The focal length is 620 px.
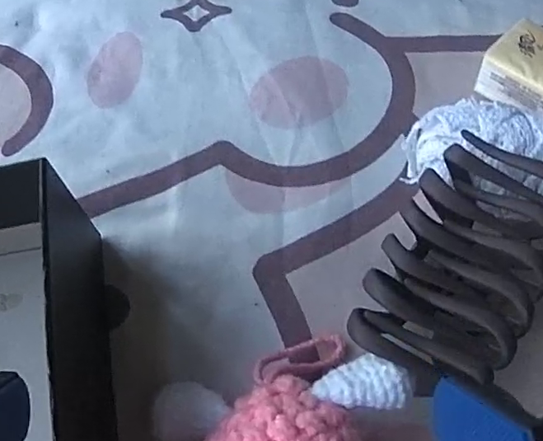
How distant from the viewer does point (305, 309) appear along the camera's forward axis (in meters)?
0.232

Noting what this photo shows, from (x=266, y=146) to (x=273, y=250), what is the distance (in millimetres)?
48

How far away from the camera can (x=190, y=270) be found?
0.242 m

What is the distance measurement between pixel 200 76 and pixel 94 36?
6.7 centimetres

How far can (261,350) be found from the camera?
22.7 cm

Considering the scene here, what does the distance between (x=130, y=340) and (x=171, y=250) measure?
4.0 centimetres

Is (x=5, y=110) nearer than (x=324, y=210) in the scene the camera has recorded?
No

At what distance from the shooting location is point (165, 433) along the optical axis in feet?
0.700

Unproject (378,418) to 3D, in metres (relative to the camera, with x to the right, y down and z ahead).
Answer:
(0.040, 0.072, 0.214)

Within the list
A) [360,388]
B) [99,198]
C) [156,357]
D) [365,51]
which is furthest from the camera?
[365,51]

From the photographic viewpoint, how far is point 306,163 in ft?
0.850

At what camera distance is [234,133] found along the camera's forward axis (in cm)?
26.7

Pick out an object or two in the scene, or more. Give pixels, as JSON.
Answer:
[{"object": "open black box", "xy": [67, 227]}]

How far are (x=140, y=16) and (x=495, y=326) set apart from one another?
229 mm

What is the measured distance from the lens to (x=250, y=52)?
0.287 metres

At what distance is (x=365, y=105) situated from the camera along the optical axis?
271 millimetres

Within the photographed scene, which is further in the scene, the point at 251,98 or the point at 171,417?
the point at 251,98

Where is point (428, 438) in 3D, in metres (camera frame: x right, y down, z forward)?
(0.058, 0.079, 0.210)
